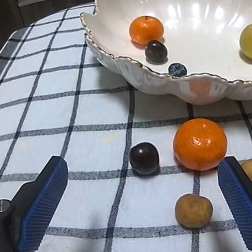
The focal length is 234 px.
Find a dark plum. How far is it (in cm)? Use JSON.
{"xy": [156, 51], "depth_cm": 27.7}
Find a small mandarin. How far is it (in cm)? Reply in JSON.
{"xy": [146, 30], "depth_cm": 29.6}
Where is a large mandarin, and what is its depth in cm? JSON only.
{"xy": [199, 144], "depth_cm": 17.0}
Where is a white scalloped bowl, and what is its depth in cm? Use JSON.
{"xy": [195, 22], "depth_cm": 36.1}
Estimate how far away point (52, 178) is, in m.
0.092
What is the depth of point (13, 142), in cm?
21.4
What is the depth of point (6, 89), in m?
0.272
